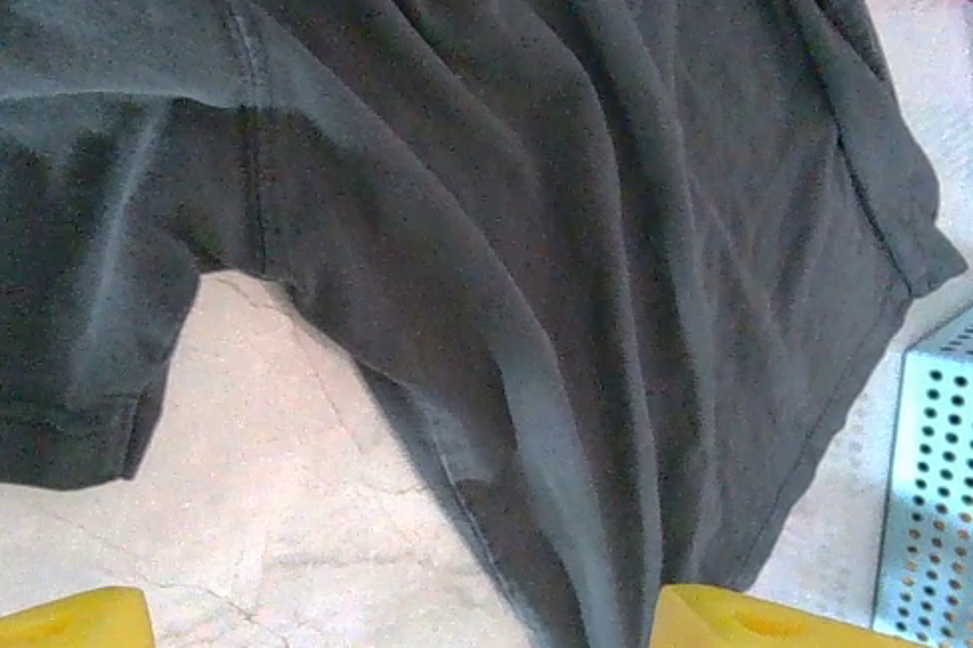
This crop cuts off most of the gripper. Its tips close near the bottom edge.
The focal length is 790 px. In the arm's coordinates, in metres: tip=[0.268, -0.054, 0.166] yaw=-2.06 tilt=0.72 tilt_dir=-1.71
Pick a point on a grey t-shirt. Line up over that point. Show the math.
Grey t-shirt: at (547, 120)
Spot straight below the gripper: (37, 371)
Offset right in the picture ≈ 0.177 m
Offset up in the picture ≈ 0.065 m
Picture right, in the arm's axes = (cos(yaw), sin(yaw)) = (cos(-2.06), sin(-2.06)) = (-0.470, -0.883)
Picture up, in the arm's axes = (-sin(yaw), cos(yaw)) = (0.883, -0.470)
Move = offset right × picture right + offset up × picture up = 0.177 × (-0.470, -0.883) + 0.065 × (0.883, -0.470) = (-0.026, -0.187) m
Goal = tip + move = (0.268, -0.054) + (-0.026, -0.187) = (0.242, -0.241) m
Distance to move = √((-0.026)² + (-0.187)²) = 0.189 m
Already lined up (within 0.02 m)? 0.189 ≥ 0.02, so no
